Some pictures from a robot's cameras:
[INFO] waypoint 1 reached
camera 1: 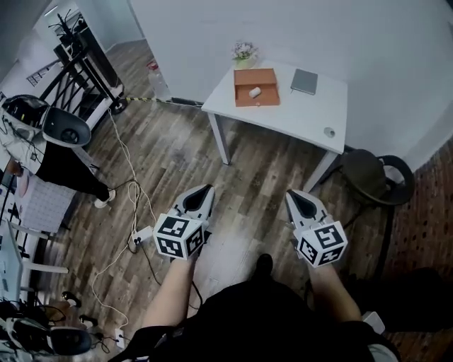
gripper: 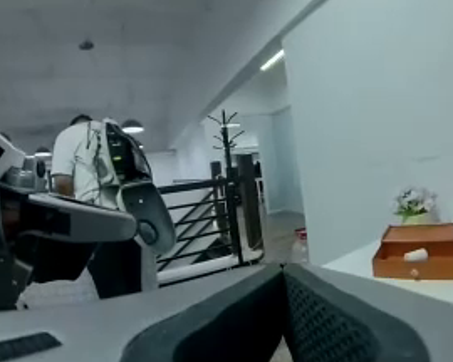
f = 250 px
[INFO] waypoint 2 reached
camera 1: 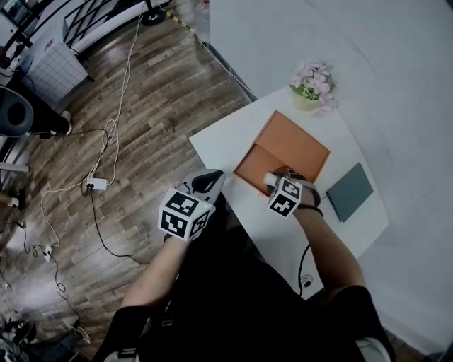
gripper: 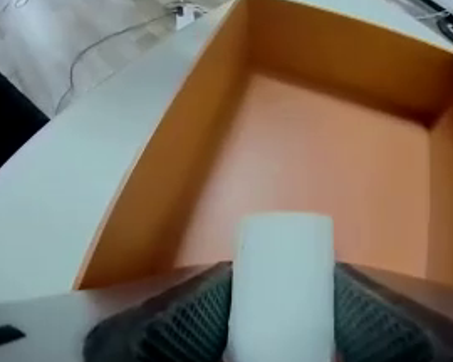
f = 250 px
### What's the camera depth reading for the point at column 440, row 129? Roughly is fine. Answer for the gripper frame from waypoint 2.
about 5 in

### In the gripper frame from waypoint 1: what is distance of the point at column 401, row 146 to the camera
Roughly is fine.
about 40 in

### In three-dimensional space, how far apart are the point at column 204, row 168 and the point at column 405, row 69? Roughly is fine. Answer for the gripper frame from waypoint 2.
about 5 in

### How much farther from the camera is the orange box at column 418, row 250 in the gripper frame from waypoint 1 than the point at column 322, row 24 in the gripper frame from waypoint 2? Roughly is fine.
20 in

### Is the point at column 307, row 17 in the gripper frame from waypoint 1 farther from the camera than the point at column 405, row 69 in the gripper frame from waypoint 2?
yes

